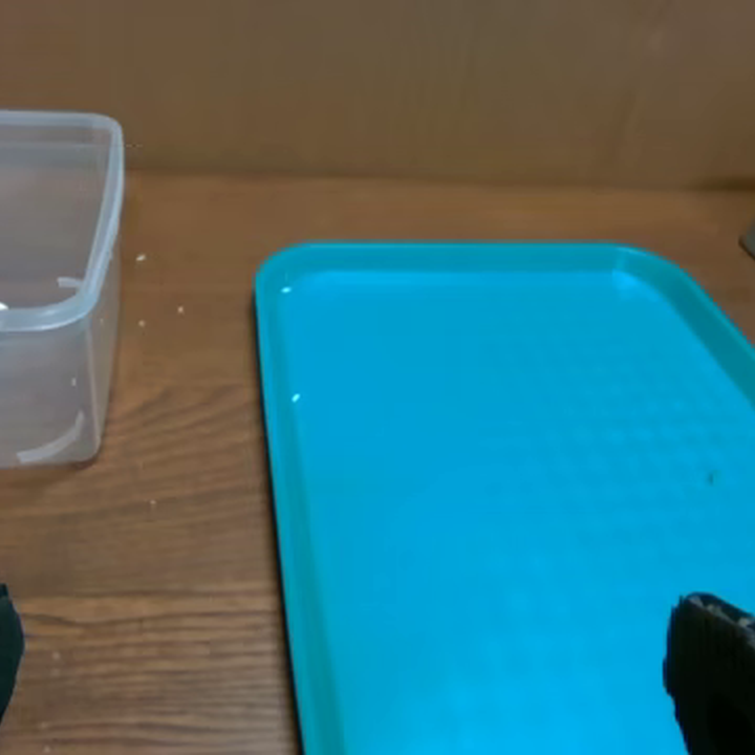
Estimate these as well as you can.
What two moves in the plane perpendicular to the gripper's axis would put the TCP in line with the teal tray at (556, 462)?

10.8 cm right; 12.2 cm down

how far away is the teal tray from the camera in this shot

35.4 cm

